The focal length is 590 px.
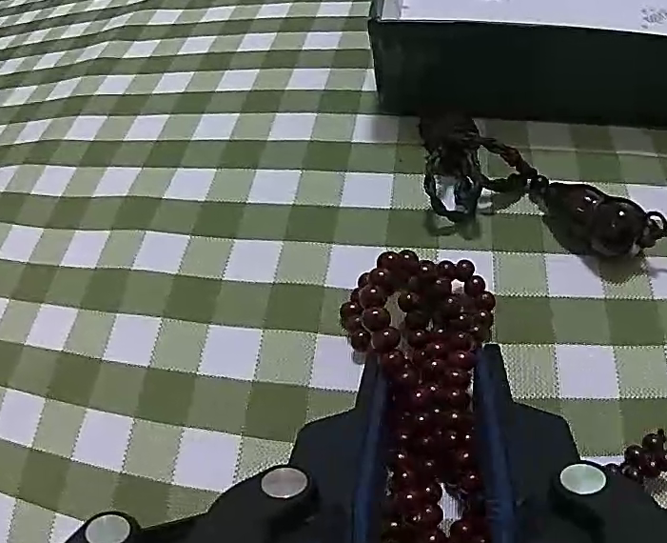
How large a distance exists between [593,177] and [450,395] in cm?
9.0

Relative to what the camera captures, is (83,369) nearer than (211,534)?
No

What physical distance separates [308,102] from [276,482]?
0.152m

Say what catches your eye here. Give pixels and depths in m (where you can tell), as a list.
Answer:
- dark green box (617, 62): 0.158 m
- dark red bead necklace (426, 310)
- black corded pendant (578, 214): 0.144 m

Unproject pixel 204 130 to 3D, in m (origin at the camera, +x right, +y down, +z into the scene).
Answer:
(-0.047, -0.049, 0.200)

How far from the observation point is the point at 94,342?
150 mm

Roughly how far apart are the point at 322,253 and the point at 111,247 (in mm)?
66

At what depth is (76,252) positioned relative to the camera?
0.171 metres

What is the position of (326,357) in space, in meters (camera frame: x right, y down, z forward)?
(-0.002, 0.021, 0.139)

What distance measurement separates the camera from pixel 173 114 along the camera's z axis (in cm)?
20.9

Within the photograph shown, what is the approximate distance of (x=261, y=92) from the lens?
0.210 meters

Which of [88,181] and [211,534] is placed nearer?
[211,534]

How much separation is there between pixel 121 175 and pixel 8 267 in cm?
5.1

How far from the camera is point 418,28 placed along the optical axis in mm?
163

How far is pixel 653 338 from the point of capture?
12.9cm

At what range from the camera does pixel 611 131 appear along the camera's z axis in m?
0.176

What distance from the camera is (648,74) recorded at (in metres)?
0.159

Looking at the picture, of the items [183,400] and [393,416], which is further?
[183,400]
